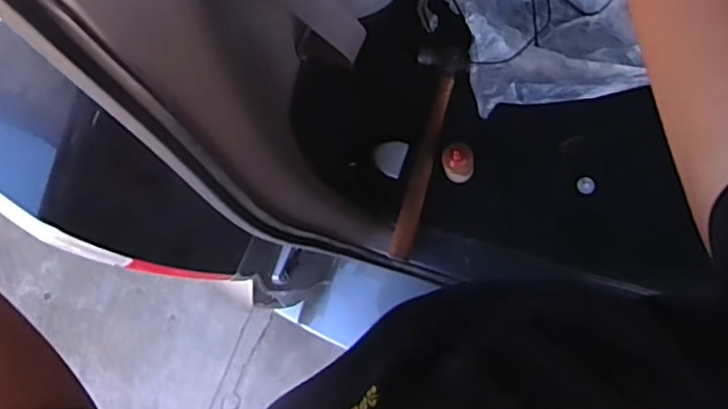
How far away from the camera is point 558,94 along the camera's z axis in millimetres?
859

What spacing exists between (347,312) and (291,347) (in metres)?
0.673

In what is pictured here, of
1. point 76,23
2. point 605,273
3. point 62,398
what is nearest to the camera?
point 62,398

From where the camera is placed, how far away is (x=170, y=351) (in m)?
1.704

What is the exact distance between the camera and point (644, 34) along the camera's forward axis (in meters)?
0.290

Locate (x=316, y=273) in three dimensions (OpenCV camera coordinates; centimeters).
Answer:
(-8.2, 11.9, 104.7)

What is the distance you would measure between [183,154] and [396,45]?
24.45 inches

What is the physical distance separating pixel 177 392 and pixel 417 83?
1.198 metres

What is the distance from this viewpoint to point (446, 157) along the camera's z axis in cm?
83.3

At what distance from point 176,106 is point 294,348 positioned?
1366mm

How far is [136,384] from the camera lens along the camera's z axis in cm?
169.9

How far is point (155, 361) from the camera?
5.615 feet

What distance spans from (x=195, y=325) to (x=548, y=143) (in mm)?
1173

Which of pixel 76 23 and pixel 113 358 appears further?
pixel 113 358

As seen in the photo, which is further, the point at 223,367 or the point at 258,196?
the point at 223,367

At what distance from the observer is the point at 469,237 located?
3.204 feet

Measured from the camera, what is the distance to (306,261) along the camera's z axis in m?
1.042

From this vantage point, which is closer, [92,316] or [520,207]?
[520,207]

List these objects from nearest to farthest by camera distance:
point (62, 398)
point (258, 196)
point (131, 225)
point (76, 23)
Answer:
point (62, 398), point (76, 23), point (131, 225), point (258, 196)

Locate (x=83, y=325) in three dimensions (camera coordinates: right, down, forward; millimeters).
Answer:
(-796, 344, 1716)

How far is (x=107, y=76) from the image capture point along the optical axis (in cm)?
32.9

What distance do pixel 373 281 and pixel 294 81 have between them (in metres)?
0.361

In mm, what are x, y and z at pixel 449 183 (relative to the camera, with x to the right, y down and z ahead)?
(134, -33, 954)
